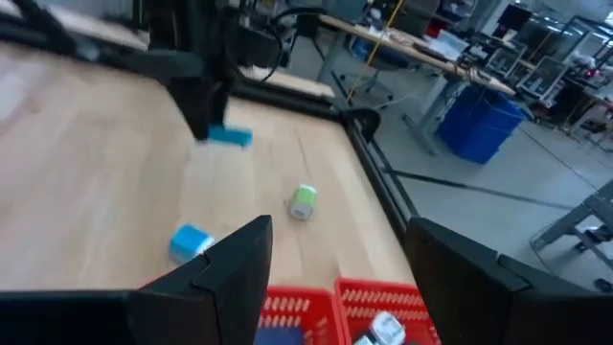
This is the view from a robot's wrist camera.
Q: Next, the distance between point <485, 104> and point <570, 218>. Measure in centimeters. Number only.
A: 110
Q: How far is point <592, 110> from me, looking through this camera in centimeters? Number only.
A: 476
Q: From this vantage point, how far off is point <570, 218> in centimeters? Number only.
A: 208
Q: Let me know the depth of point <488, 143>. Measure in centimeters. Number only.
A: 288
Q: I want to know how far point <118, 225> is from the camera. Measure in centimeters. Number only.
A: 30
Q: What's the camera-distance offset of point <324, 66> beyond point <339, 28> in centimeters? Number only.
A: 49
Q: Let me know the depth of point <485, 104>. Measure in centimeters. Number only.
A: 268
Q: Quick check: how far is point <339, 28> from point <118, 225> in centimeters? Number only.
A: 206
